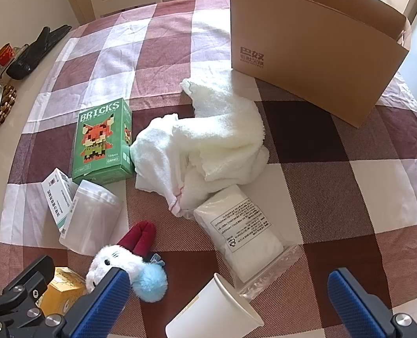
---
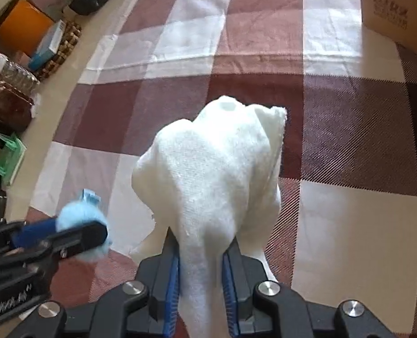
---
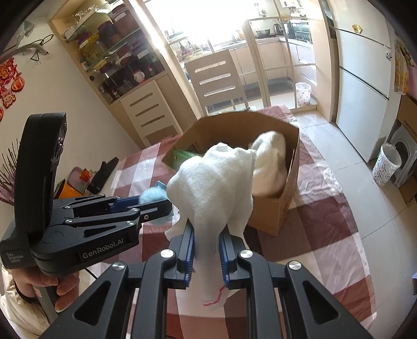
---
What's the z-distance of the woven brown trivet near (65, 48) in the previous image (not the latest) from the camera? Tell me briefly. Approximately 481 mm.
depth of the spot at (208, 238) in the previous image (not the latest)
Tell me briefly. 103 mm.
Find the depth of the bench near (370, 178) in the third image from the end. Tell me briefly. Depth: 226 mm.
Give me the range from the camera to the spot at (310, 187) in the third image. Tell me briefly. Maybe 314 mm.
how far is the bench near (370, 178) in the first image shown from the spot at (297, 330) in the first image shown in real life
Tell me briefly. Roughly 180 mm.
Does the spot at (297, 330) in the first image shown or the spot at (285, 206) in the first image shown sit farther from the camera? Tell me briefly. The spot at (285, 206) in the first image shown is further away.
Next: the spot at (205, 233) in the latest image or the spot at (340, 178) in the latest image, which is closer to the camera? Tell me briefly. The nearer one is the spot at (205, 233) in the latest image.
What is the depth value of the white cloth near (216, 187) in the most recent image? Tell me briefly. Roughly 108 mm.
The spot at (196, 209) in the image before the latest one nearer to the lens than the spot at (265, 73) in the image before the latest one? Yes
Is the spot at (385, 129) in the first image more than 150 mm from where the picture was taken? Yes
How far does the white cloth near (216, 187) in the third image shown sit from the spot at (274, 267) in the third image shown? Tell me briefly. I'd say 63 mm.
